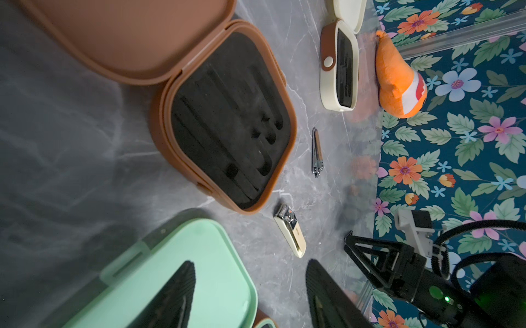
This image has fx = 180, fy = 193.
**Question:** In order to align with the brown insert at (227, 122), should the arm translate left or right?
**Answer:** The side of the gripper that the brown insert at (227, 122) is on is the left.

**Question:** Let me know the depth of the brown insert at (227, 122).
**Answer:** From the lens, the brown insert at (227, 122) is about 12.5 centimetres away.

**Question:** How far up or down in the gripper frame must the TCP shift to be aligned with the brown insert at (227, 122)?
**Answer:** In the wrist camera image, the vertical offset of the brown insert at (227, 122) from the gripper's pointing line is 5.6 centimetres up.

